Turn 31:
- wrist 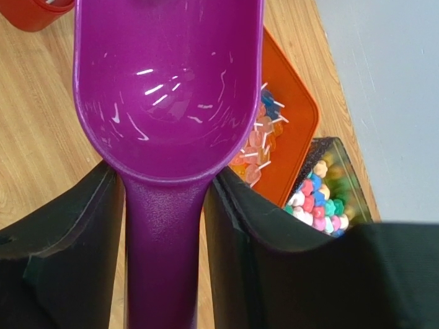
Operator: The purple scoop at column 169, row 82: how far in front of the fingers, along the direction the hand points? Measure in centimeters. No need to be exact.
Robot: 1
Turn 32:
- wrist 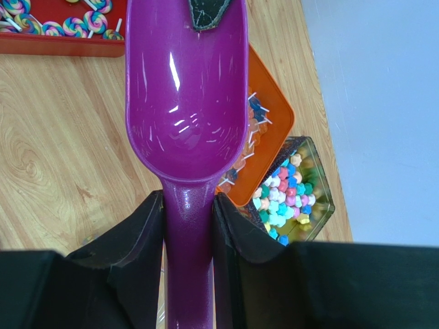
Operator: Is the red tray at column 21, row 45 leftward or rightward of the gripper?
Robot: left
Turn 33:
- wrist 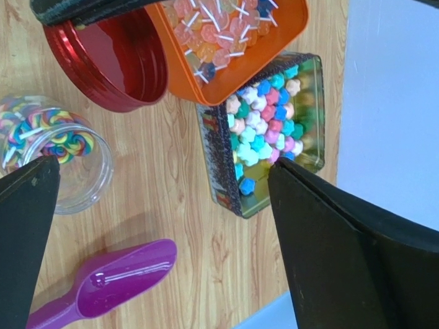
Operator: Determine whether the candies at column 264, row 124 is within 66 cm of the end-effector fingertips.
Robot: Yes
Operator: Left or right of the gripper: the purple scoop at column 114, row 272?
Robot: left
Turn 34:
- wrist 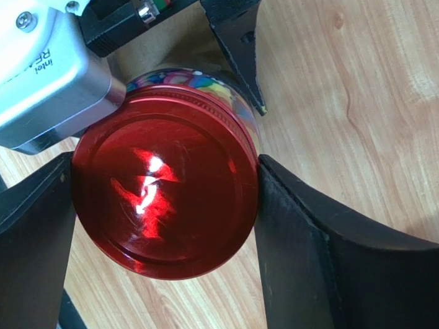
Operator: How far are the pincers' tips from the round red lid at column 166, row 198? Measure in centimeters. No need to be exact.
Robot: 2
